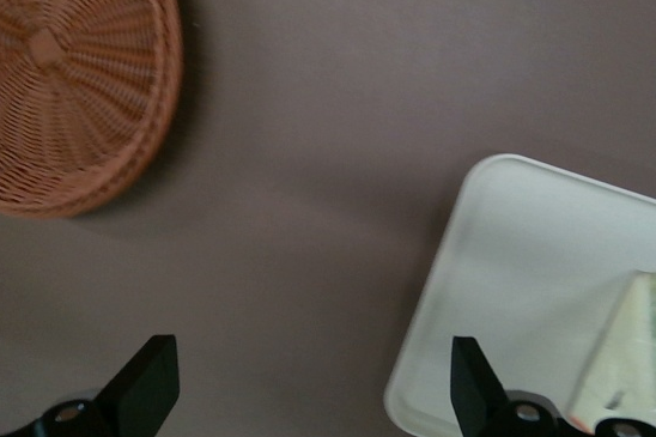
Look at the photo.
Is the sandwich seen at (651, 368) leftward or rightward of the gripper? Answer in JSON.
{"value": "right"}

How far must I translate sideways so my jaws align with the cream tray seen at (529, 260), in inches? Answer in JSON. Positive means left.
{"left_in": -6.2}

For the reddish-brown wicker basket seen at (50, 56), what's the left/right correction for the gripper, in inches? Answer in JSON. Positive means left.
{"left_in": 10.0}

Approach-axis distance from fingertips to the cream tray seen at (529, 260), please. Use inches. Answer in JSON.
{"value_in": 8.4}

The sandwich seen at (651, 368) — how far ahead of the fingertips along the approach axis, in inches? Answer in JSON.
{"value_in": 7.6}

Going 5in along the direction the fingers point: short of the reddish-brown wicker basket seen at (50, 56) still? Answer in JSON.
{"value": true}

